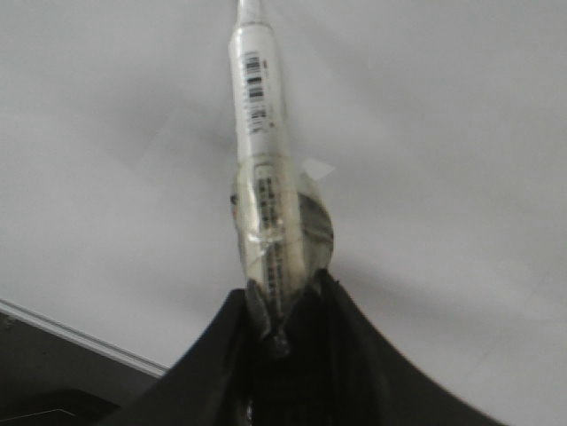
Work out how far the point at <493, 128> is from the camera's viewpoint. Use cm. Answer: 14.2 cm, roughly.
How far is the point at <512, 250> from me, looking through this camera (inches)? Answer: It's about 6.6 in away.
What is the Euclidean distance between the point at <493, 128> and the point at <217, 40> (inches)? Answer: That's roughly 3.8 in.
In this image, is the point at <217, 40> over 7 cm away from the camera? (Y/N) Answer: Y.
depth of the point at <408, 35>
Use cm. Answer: Around 13.2 cm.
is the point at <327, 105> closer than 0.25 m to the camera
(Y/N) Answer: Y.
